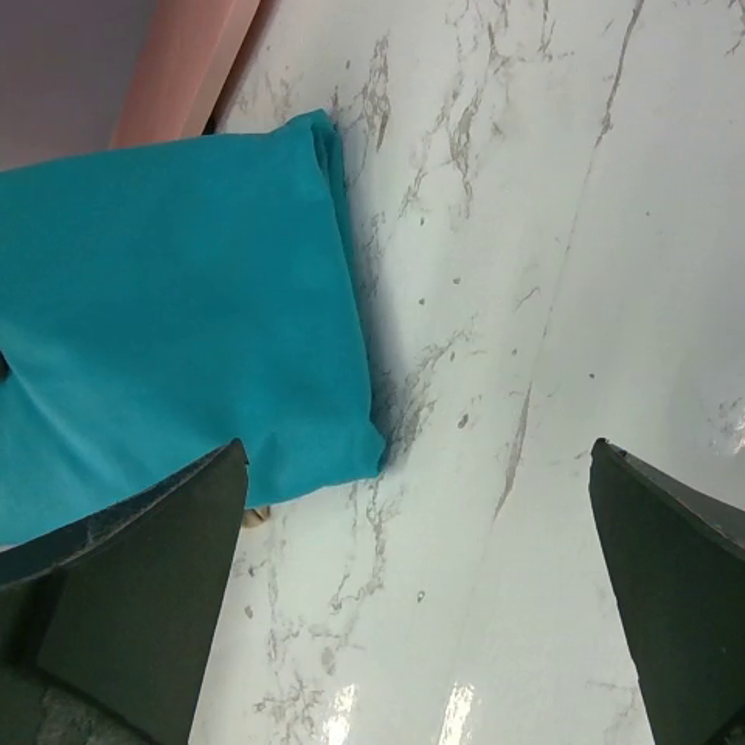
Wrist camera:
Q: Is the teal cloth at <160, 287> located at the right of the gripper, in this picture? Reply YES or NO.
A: NO
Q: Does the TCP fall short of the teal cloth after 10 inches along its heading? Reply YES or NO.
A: NO
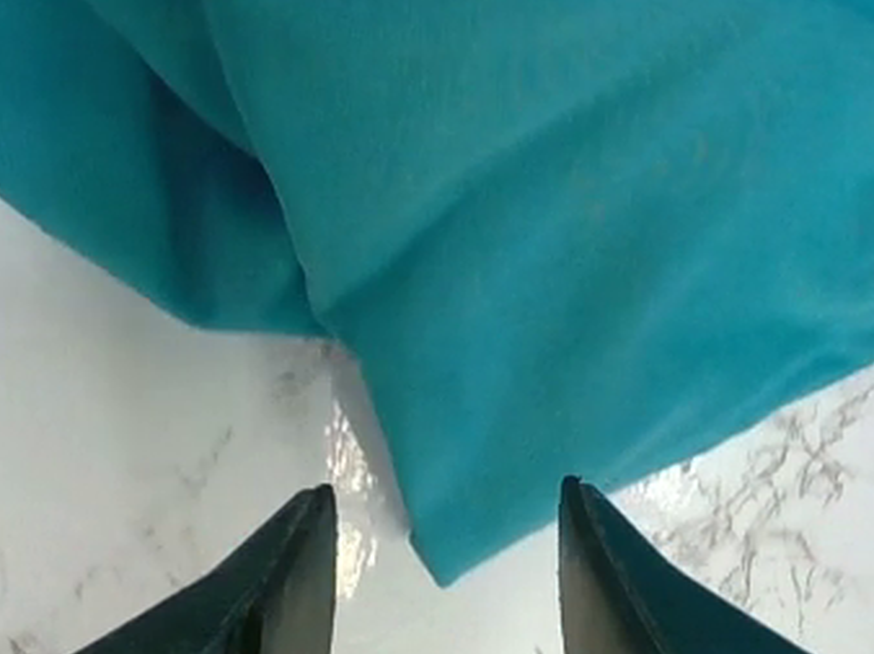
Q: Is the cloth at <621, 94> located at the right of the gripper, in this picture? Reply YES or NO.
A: YES
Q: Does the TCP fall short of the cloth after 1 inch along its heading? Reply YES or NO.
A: YES
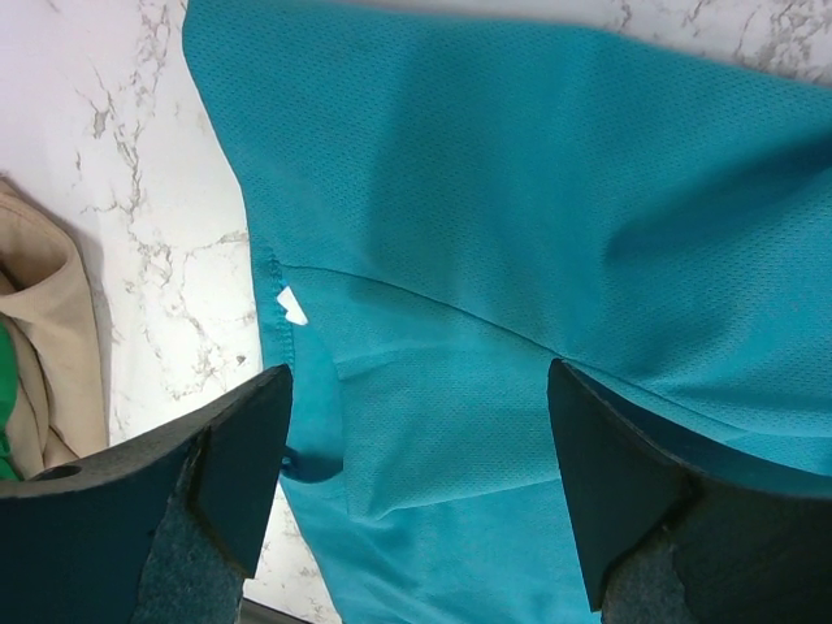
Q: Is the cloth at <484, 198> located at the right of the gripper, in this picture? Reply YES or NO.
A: YES
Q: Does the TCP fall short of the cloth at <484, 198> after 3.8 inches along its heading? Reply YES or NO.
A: NO
